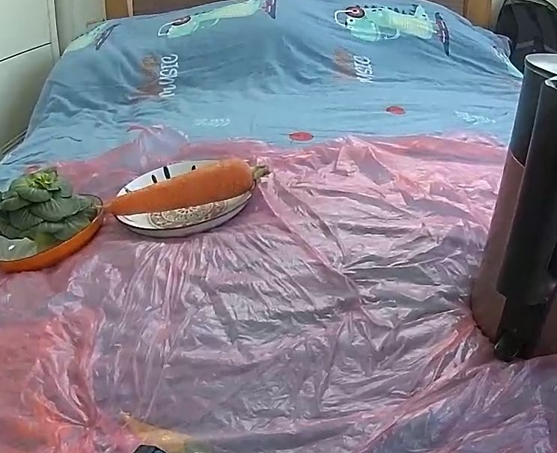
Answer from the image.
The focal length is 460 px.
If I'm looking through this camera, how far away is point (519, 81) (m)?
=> 1.288
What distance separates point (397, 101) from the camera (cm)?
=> 98.9
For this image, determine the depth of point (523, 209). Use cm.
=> 23.9
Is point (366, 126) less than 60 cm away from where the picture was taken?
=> No
